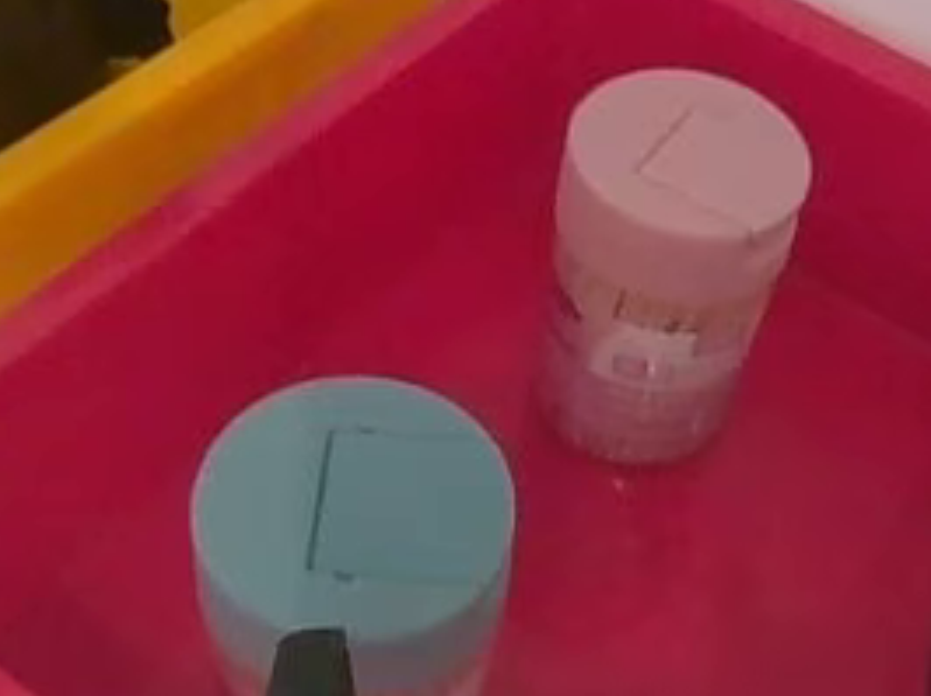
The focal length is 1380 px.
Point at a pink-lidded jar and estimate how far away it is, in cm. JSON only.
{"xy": [687, 176], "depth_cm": 27.2}
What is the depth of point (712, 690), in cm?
29.2
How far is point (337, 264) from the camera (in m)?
0.320
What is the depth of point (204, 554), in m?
0.203
